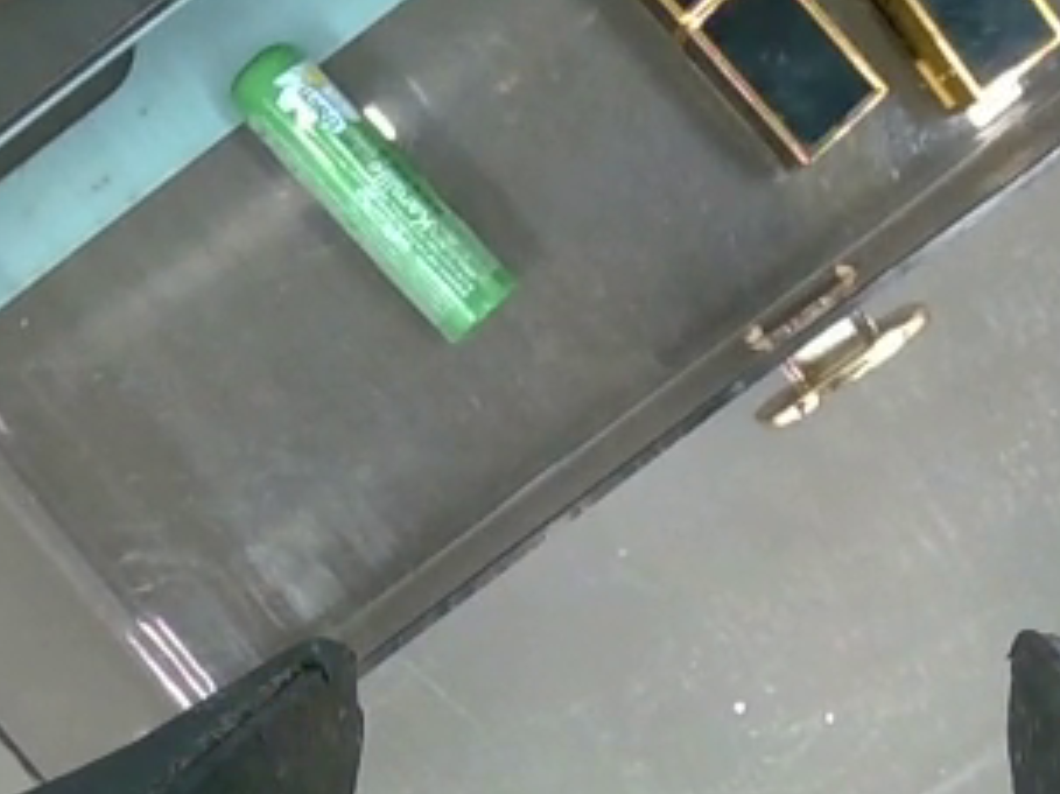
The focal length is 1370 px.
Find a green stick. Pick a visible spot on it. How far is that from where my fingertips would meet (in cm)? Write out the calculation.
Where the fingertips would meet: at (677, 671), depth ≈ 14.9 cm
Green stick: at (372, 190), depth ≈ 27.5 cm
Ahead = object depth - fingertip depth = 27.5 - 14.9 = 12.6 cm
Right of the fingertips ≈ -6.1 cm
Down from the fingertips ≈ -8.1 cm
Total distance = √(ahead² + right² + down²) = √(12.6² + (-6.1)² + (-8.1)²) = 16.2 cm
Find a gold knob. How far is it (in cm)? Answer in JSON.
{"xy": [834, 355], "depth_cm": 26.1}
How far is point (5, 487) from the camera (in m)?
0.301
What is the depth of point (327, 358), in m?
0.300
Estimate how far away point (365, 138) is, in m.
0.276
